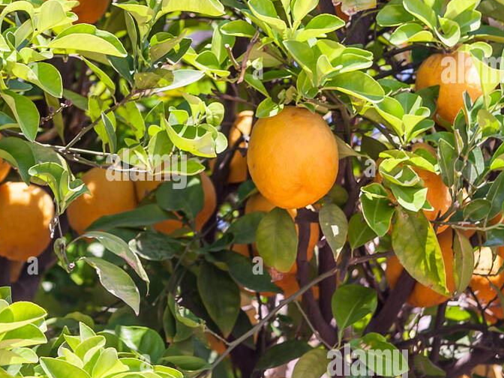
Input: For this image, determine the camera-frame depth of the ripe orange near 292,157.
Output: Roughly 106.5 cm
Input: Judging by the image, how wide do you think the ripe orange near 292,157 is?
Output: Roughly 7.6 cm
